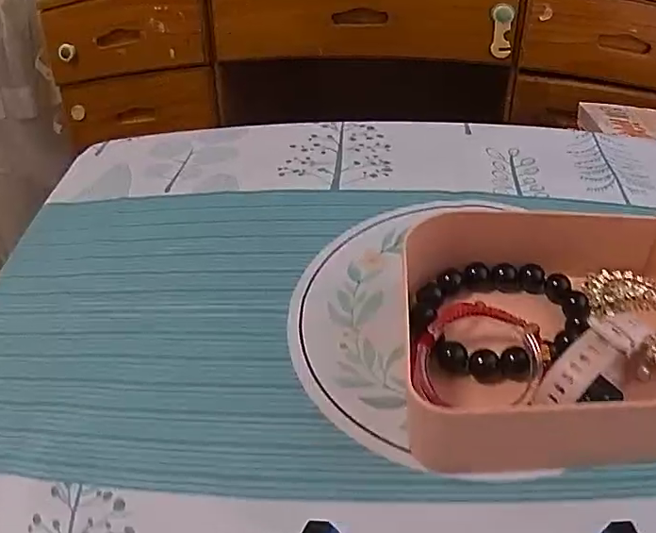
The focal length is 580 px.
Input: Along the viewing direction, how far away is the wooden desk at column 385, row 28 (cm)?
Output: Approximately 88.0 cm
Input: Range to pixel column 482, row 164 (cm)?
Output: Approximately 41.4 cm
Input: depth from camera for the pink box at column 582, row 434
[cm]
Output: Approximately 20.1 cm
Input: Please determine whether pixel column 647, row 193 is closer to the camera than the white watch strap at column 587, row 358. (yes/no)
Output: No
